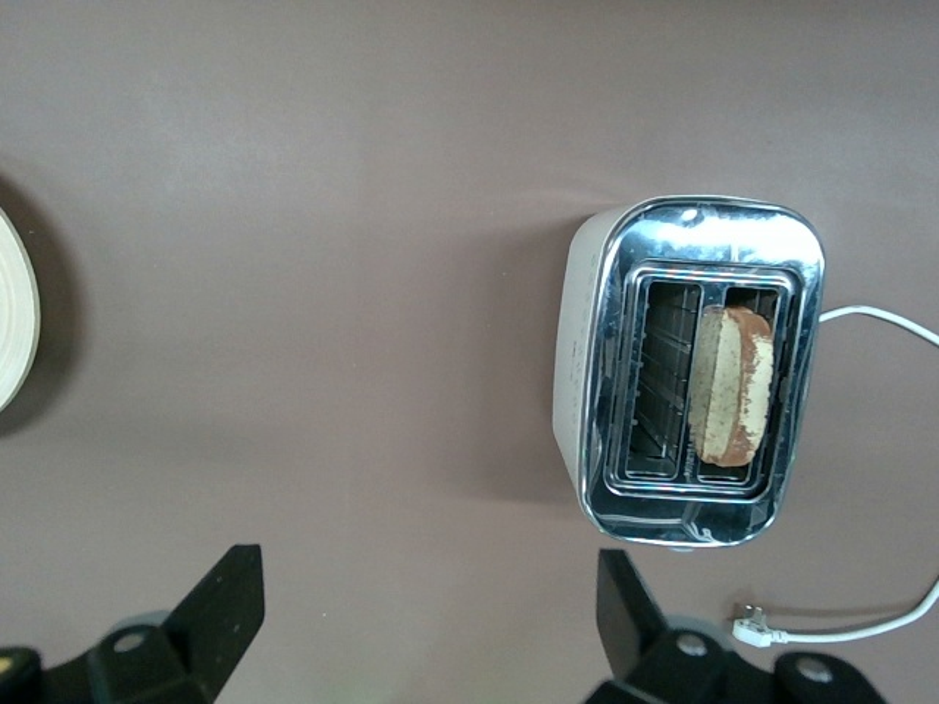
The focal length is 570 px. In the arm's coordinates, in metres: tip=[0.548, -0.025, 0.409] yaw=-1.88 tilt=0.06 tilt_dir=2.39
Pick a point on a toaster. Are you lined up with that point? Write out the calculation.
Toaster: pixel (650, 264)
Spot straight below the gripper: (468, 345)
Offset right in the image ≈ 0.126 m
Offset up in the image ≈ 0.080 m
Image right, in the arm's axes = (cos(yaw), sin(yaw)) = (cos(-1.88), sin(-1.88)) = (-0.304, -0.953)
Image up, in the arm's axes = (-sin(yaw), cos(yaw)) = (0.953, -0.304)
Move = offset right × image right + offset up × image up = 0.126 × (-0.304, -0.953) + 0.080 × (0.953, -0.304) = (0.038, -0.144) m
New position = tip + move = (0.548, -0.025) + (0.038, -0.144) = (0.586, -0.169) m
Distance to move = √(0.038² + (-0.144)²) = 0.149 m
Lined up (within 0.02 m)? 0.149 ≥ 0.02, so no
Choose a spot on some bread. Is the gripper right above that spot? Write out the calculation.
Bread: pixel (731, 367)
Spot straight below the gripper: (468, 345)
Offset right in the image ≈ 0.181 m
Offset up in the image ≈ 0.012 m, ignoring height (the point only appears below the landing spot because of the viewpoint)
Image right, in the arm's axes = (cos(yaw), sin(yaw)) = (cos(-1.88), sin(-1.88)) = (-0.304, -0.953)
Image up, in the arm's axes = (-sin(yaw), cos(yaw)) = (0.953, -0.304)
Move = offset right × image right + offset up × image up = 0.181 × (-0.304, -0.953) + 0.012 × (0.953, -0.304) = (-0.044, -0.176) m
New position = tip + move = (0.548, -0.025) + (-0.044, -0.176) = (0.504, -0.201) m
Distance to move = √((-0.044)² + (-0.176)²) = 0.181 m
Lined up (within 0.02 m)? 0.181 ≥ 0.02, so no
